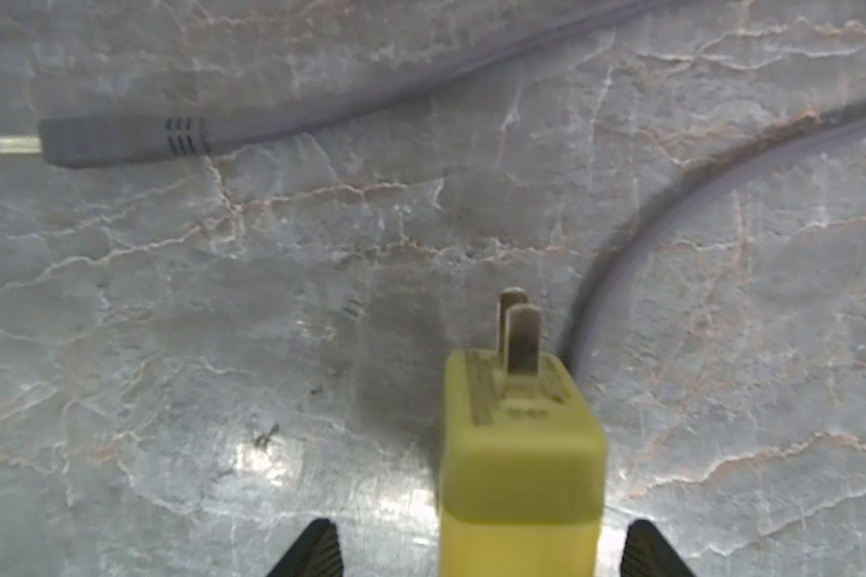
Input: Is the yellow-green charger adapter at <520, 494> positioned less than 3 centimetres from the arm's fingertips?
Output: Yes.
